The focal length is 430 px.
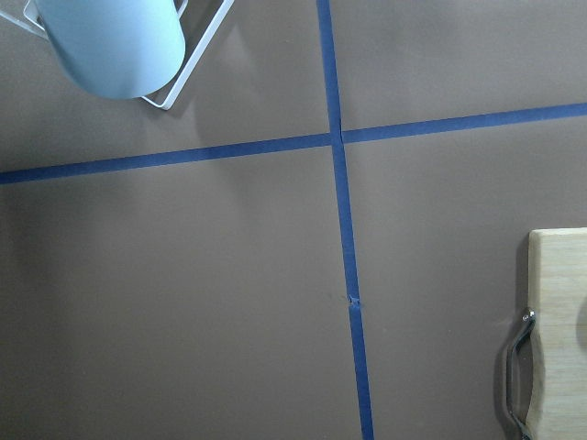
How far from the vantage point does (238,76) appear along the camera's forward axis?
339mm

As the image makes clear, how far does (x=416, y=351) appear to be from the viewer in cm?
35.3

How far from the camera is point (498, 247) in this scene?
1.119 ft

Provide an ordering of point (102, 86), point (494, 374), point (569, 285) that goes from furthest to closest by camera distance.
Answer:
point (494, 374)
point (569, 285)
point (102, 86)

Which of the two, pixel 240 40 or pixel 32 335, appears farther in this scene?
pixel 32 335

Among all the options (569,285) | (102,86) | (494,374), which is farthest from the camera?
(494,374)

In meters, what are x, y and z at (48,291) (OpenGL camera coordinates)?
(-0.210, -0.059, -0.364)

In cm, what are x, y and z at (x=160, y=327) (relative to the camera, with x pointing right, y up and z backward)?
(-11.4, -8.9, -36.2)

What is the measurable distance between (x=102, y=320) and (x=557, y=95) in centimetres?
41.1

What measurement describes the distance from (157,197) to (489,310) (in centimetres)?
28.6

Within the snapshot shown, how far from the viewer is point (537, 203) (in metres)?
0.34

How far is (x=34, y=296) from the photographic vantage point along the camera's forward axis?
0.36 m

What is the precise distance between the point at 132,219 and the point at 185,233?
0.05m

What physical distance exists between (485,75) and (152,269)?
12.16 inches

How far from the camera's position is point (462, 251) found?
0.34 metres

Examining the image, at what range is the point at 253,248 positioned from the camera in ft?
1.16

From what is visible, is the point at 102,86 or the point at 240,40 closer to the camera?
the point at 102,86

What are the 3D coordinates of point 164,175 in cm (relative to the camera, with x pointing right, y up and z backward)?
(-10.6, 3.8, -35.0)

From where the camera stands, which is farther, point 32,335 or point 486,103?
point 32,335

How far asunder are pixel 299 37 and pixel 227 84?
0.07 metres

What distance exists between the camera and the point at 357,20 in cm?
33.0

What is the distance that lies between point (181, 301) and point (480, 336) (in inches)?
9.80

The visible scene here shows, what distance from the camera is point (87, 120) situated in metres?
0.35
